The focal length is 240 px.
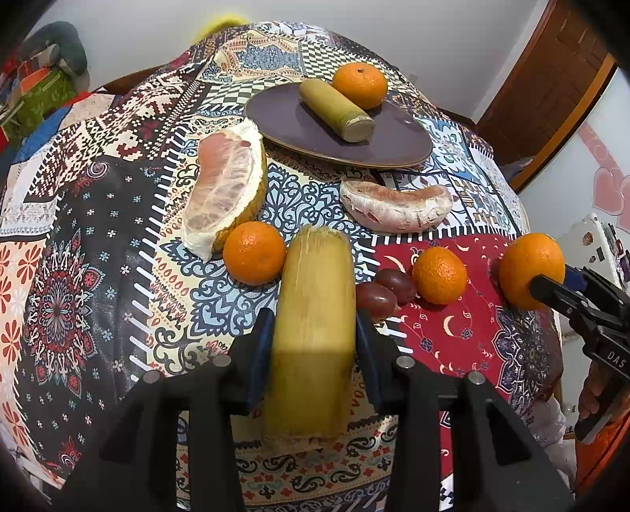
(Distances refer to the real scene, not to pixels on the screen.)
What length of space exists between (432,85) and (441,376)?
2080 mm

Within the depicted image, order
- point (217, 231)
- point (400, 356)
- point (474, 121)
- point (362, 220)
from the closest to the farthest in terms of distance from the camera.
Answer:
point (400, 356) < point (217, 231) < point (362, 220) < point (474, 121)

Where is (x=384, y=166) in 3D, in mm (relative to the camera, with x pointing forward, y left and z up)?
(169, -52, 67)

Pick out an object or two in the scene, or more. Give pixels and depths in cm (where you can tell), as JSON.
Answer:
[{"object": "dark purple plate", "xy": [306, 125], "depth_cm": 21.2}, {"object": "orange", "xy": [360, 86], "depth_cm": 21.9}, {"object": "pomelo segment", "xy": [396, 207], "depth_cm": 16.0}, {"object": "wooden door", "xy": [552, 86]}]

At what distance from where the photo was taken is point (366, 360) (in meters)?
0.08

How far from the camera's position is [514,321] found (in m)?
0.15

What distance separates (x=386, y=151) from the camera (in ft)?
0.69

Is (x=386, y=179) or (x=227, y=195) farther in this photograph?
(x=386, y=179)

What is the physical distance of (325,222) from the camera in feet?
0.54

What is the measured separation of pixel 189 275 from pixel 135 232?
5.0 cm

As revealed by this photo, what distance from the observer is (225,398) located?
0.208ft

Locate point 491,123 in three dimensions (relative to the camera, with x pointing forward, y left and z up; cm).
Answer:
(146.9, -153.3, 114.9)

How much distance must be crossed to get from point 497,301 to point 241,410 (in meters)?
0.19

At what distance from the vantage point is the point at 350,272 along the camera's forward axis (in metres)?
0.12

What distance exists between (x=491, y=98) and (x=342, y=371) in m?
2.45

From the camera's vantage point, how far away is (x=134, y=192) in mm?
138

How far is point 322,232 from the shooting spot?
0.13 m

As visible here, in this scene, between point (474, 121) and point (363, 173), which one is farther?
point (474, 121)
